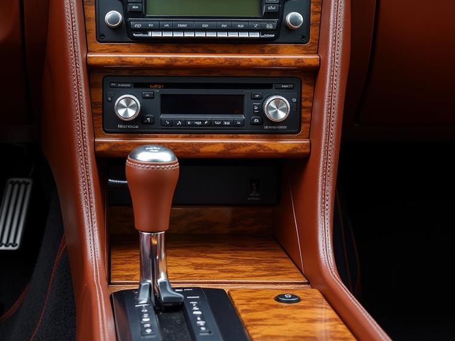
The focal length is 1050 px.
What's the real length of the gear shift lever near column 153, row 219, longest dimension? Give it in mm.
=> About 120 millimeters
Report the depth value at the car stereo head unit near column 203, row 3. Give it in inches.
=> About 37.7 inches
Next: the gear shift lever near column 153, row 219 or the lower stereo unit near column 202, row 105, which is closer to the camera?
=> The gear shift lever
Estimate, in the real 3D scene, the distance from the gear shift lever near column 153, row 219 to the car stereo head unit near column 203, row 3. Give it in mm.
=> About 253 millimeters
